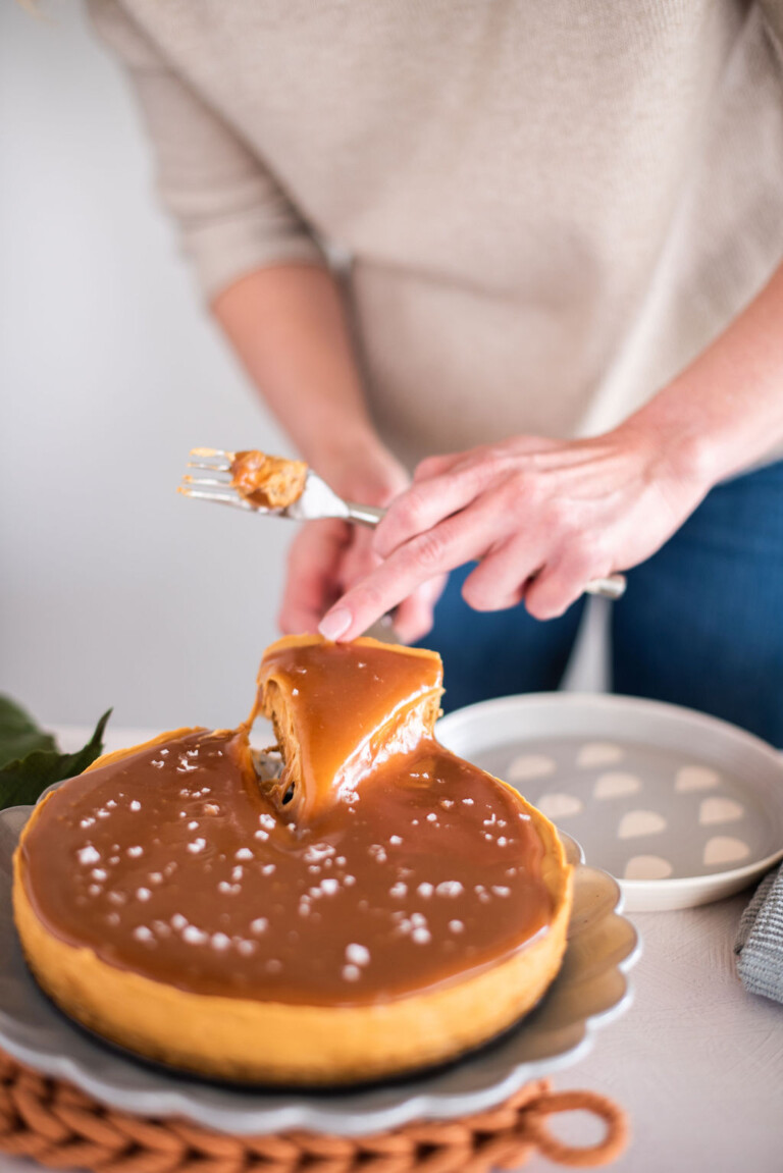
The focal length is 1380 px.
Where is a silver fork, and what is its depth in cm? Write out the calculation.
Pixel: (312, 504)
Opposite edges: (189, 466), (622, 589)
Size in pixels = √((622 − 189)² + (589 − 466)²) = 450 px
True size ≈ 20.9 cm
Depth = focal length × true size / size in pixels = 1380 × 20.9 / 450 = 64.1 cm
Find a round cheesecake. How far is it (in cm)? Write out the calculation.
Pixel: (296, 886)
Opposite edges: (14, 904), (568, 867)
Size in pixels = √((568 − 14)² + (904 − 867)²) = 555 px
True size ≈ 18.2 cm
Depth = focal length × true size / size in pixels = 1380 × 18.2 / 555 = 45.3 cm
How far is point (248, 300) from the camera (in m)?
0.82
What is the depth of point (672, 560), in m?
0.83
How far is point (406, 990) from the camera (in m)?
0.42
